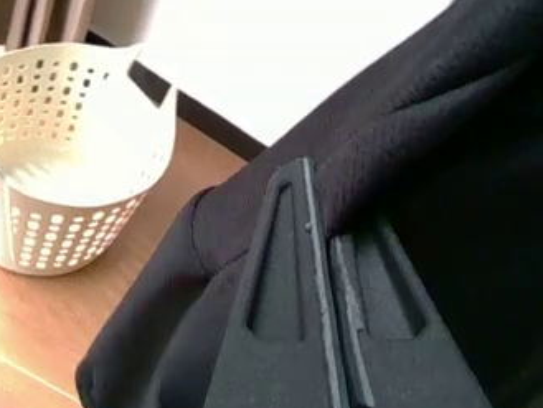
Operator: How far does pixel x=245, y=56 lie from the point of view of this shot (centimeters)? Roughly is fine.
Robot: 134
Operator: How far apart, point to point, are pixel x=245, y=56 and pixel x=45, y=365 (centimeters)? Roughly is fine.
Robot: 84
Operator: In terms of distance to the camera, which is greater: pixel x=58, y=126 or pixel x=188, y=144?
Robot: pixel x=188, y=144
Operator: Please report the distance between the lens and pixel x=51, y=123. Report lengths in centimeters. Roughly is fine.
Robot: 113
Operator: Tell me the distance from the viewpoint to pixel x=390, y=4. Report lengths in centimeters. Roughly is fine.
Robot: 116
